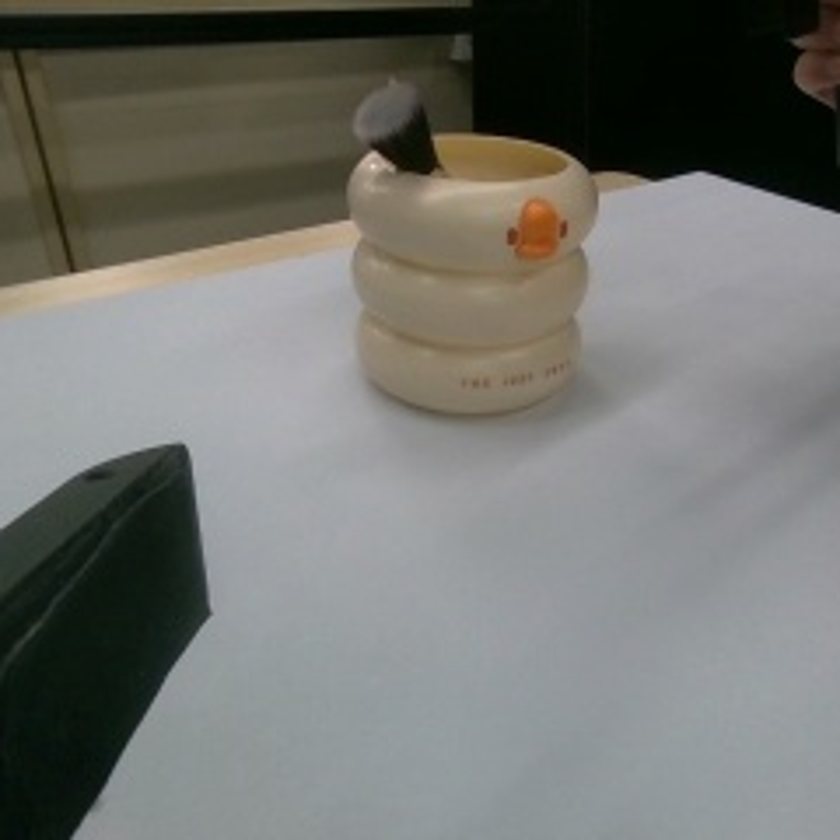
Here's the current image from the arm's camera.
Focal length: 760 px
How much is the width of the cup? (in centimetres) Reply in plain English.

From the image, the width of the cup is estimated at 9.7 cm.

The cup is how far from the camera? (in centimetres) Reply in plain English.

The camera is separated from the cup by 28.1 cm.

